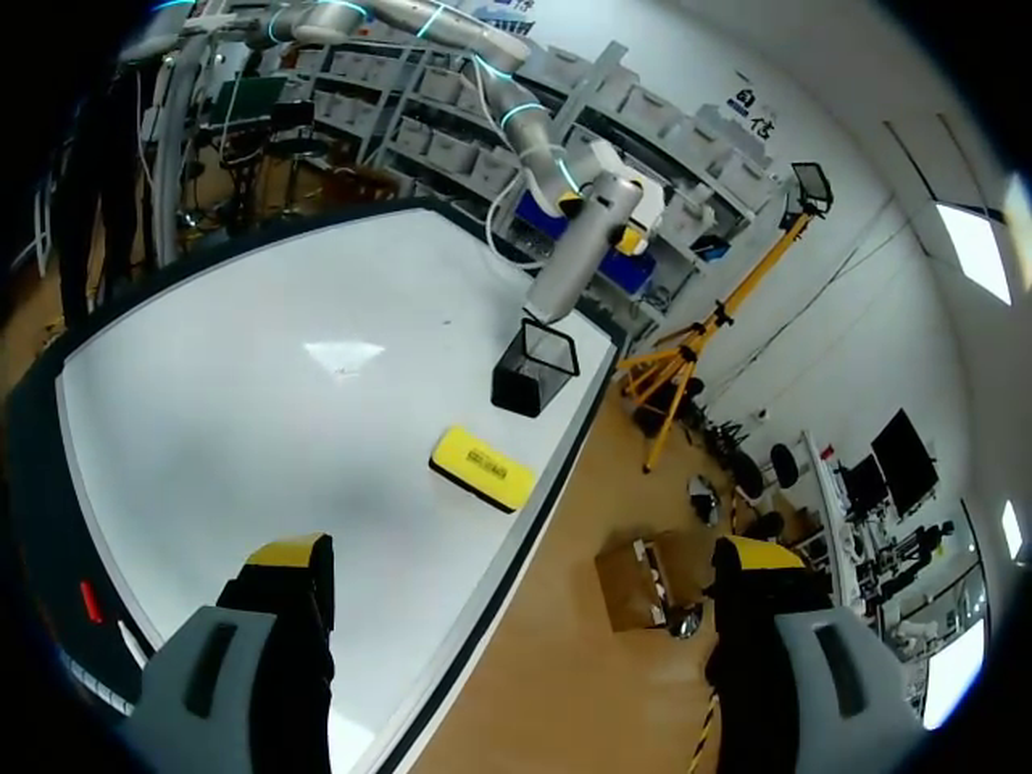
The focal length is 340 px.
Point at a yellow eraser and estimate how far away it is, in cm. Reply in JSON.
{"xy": [503, 482], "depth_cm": 35.2}
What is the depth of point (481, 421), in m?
0.420
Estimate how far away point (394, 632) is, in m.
0.221
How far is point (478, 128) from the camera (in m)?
1.769
